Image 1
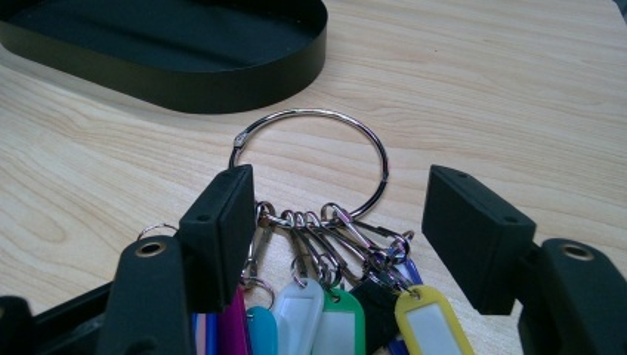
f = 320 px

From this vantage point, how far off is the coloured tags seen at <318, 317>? 11.1 cm
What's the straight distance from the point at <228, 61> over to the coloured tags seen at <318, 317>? 20.2 cm
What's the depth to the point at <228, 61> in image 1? 24.4 cm
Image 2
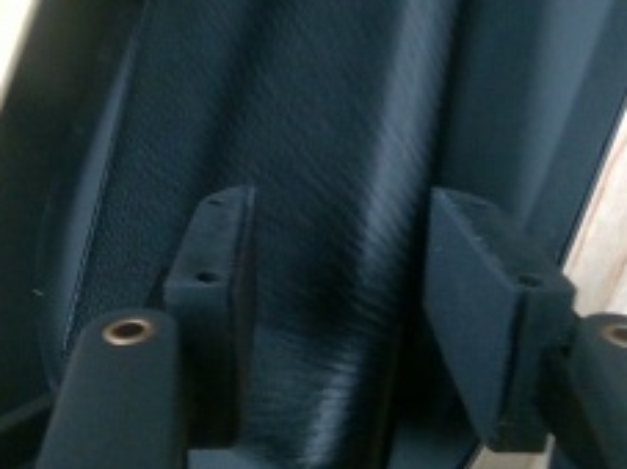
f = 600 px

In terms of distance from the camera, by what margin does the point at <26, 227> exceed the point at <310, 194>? 4.6 cm
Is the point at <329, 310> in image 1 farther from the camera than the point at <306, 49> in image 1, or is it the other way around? the point at <306, 49> in image 1
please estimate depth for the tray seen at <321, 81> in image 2 14.1 cm
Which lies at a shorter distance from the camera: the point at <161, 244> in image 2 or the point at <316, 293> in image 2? the point at <316, 293> in image 2
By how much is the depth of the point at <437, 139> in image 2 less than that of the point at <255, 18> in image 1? 15.5 cm
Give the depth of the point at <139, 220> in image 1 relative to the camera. 15.0 cm
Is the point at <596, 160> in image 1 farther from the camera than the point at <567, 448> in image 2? yes
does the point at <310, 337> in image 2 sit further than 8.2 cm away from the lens yes
